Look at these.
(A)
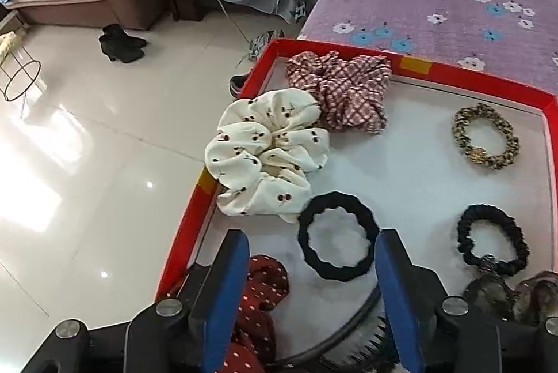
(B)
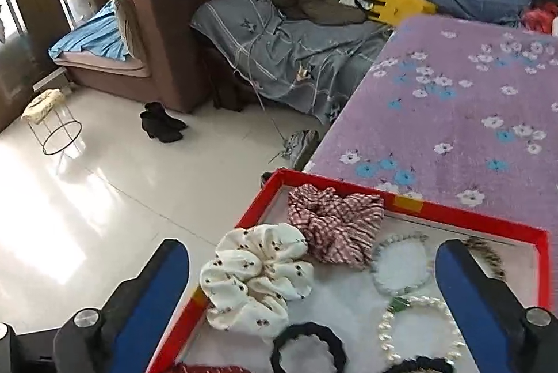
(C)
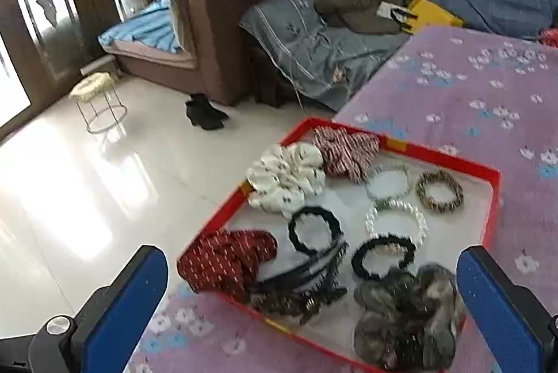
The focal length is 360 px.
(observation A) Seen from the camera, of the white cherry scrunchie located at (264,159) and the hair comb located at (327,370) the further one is the white cherry scrunchie.
